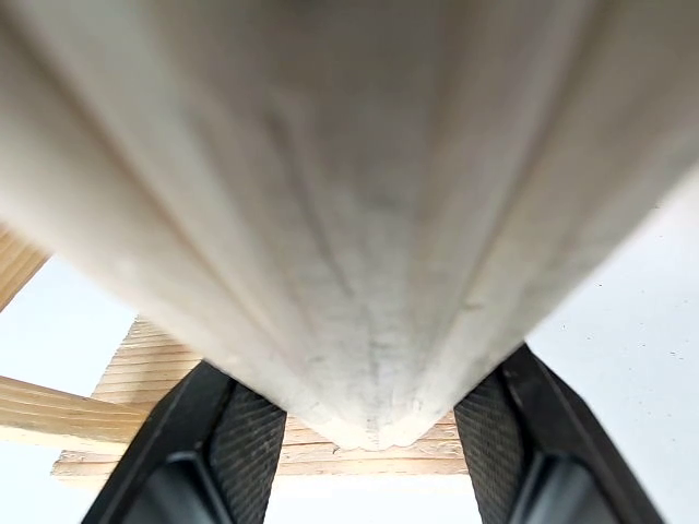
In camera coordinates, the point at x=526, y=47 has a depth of 3.0 cm.
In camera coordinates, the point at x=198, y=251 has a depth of 4.3 cm.
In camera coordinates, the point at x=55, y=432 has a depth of 12.6 cm.
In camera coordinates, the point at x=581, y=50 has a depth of 3.0 cm.
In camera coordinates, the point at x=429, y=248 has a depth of 4.2 cm.
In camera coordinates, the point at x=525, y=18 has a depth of 2.8 cm.
